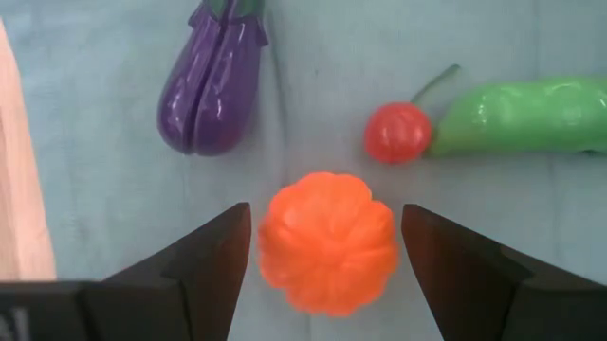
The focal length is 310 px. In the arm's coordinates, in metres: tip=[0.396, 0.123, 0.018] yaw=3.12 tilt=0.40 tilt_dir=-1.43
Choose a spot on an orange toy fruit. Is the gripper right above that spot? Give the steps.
Orange toy fruit: pixel (326, 241)
Going straight down, the gripper lands at: (334, 222)
Gap right in the picture ~ -0.003 m
Gap up in the picture ~ -0.004 m
Picture right, in the arm's axes = (cos(yaw), sin(yaw)) = (cos(3.12), sin(3.12)) = (-1.000, 0.022)
Picture up, in the arm's axes = (-sin(yaw), cos(yaw)) = (-0.022, -1.000)
Move = gap right * picture right + gap up * picture up = -0.003 * (-1.000, 0.022) + (-0.004) * (-0.022, -1.000) = (0.003, 0.004) m
Target = tip + move = (0.396, 0.123) + (0.003, 0.004) = (0.399, 0.127) m
Length of the move = sqrt(0.003**2 + 0.004**2) = 0.005 m
Lined up (within 0.02 m)? 0.005 < 0.02, so yes
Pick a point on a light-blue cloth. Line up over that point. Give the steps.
Light-blue cloth: pixel (95, 170)
Going straight down, the gripper lands at: (334, 222)
Gap right in the picture ~ -0.103 m
Gap up in the picture ~ 0.019 m
Picture right, in the arm's axes = (cos(yaw), sin(yaw)) = (cos(3.12), sin(3.12)) = (-1.000, 0.022)
Picture up, in the arm's axes = (-sin(yaw), cos(yaw)) = (-0.022, -1.000)
Move = gap right * picture right + gap up * picture up = -0.103 * (-1.000, 0.022) + 0.019 * (-0.022, -1.000) = (0.103, -0.021) m
Target = tip + move = (0.396, 0.123) + (0.103, -0.021) = (0.499, 0.102) m
Length of the move = sqrt(0.103**2 + (-0.021)**2) = 0.105 m
Already lined up (within 0.02 m)? 0.105 >= 0.02, so no
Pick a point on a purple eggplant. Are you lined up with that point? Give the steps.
Purple eggplant: pixel (211, 80)
Going straight down, the gripper lands at: (334, 222)
Gap right in the picture ~ -0.040 m
Gap up in the picture ~ 0.047 m
Picture right, in the arm's axes = (cos(yaw), sin(yaw)) = (cos(3.12), sin(3.12)) = (-1.000, 0.022)
Picture up, in the arm's axes = (-sin(yaw), cos(yaw)) = (-0.022, -1.000)
Move = gap right * picture right + gap up * picture up = -0.040 * (-1.000, 0.022) + 0.047 * (-0.022, -1.000) = (0.039, -0.048) m
Target = tip + move = (0.396, 0.123) + (0.039, -0.048) = (0.435, 0.075) m
Length of the move = sqrt(0.039**2 + (-0.048)**2) = 0.062 m
Lined up (within 0.02 m)? 0.062 >= 0.02, so no
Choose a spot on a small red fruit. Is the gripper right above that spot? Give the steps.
Small red fruit: pixel (398, 133)
Going straight down, the gripper lands at: (334, 222)
Gap right in the picture ~ 0.023 m
Gap up in the picture ~ 0.033 m
Picture right, in the arm's axes = (cos(yaw), sin(yaw)) = (cos(3.12), sin(3.12)) = (-1.000, 0.022)
Picture up, in the arm's axes = (-sin(yaw), cos(yaw)) = (-0.022, -1.000)
Move = gap right * picture right + gap up * picture up = 0.023 * (-1.000, 0.022) + 0.033 * (-0.022, -1.000) = (-0.024, -0.032) m
Target = tip + move = (0.396, 0.123) + (-0.024, -0.032) = (0.372, 0.091) m
Length of the move = sqrt((-0.024)**2 + (-0.032)**2) = 0.040 m
Lined up (within 0.02 m)? 0.040 >= 0.02, so no
